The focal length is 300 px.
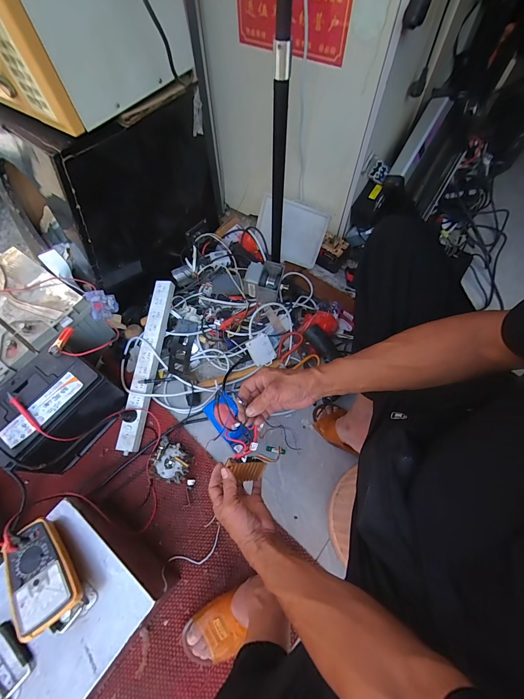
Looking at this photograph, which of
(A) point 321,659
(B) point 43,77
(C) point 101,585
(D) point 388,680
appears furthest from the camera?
(C) point 101,585

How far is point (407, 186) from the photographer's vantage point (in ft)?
2.916

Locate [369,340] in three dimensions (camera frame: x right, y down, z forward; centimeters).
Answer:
(37.8, -3.0, 105.5)

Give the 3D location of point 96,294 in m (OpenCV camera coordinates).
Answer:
(-0.435, -0.144, 0.794)

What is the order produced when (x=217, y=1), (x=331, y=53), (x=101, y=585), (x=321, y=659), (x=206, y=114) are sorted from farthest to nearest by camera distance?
(x=206, y=114) → (x=217, y=1) → (x=331, y=53) → (x=101, y=585) → (x=321, y=659)

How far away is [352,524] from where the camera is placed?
17.26 inches

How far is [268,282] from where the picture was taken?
0.865 m

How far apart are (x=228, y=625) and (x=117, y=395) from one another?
0.565 m

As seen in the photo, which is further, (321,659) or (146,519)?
(146,519)

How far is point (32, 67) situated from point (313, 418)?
868 millimetres

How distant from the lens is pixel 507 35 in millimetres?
1225

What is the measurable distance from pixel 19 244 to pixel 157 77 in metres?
0.937

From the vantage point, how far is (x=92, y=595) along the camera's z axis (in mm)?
531

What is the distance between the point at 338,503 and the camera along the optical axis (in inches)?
26.72

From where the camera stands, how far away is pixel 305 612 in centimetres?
35.0

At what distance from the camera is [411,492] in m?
0.367

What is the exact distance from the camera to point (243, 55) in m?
0.788

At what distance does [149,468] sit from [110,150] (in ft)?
3.358

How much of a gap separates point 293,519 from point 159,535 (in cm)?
31.8

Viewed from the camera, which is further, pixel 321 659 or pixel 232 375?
pixel 232 375

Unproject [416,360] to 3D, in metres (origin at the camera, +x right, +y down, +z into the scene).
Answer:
(0.220, 0.016, 0.429)

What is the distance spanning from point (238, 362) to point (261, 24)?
85.8 cm

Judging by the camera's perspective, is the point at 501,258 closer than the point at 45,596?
No
